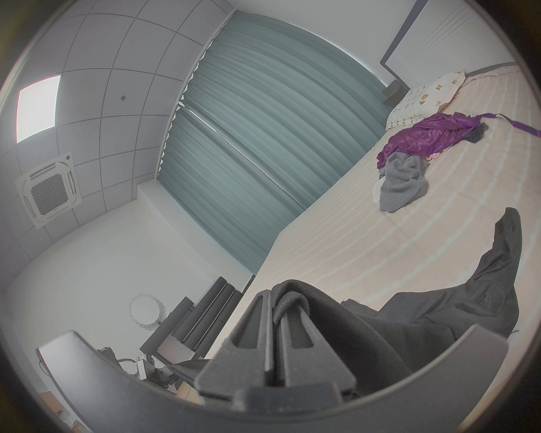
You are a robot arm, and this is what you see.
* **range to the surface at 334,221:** 71 cm.
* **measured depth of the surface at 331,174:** 153 cm.
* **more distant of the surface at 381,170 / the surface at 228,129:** The surface at 228,129.
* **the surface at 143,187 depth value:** 226 cm.
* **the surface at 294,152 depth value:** 156 cm.
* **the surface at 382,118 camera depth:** 111 cm.
